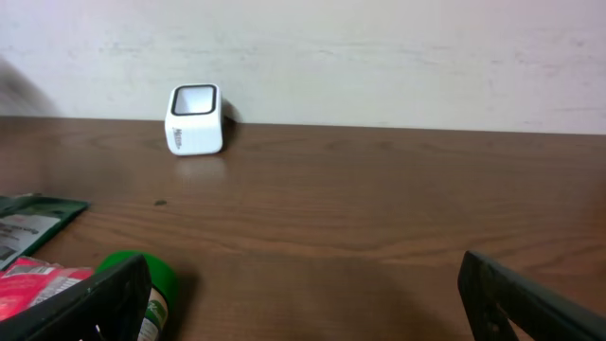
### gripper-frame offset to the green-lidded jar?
10.5 centimetres left, 10.8 centimetres down and 10.6 centimetres forward

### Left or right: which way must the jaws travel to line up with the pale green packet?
left

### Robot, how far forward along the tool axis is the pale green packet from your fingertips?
23.5 centimetres

